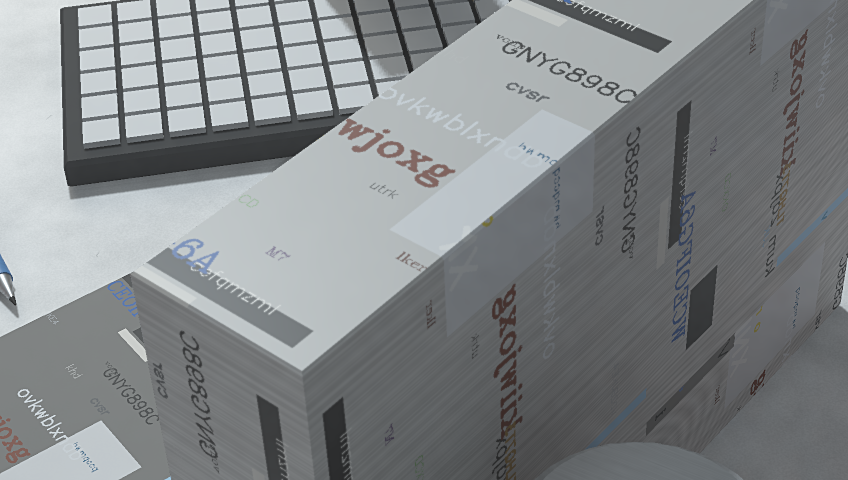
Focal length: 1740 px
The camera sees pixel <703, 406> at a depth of 24.3 in.
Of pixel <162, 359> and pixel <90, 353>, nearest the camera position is pixel <162, 359>.
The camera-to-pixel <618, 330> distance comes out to 21.0 in.
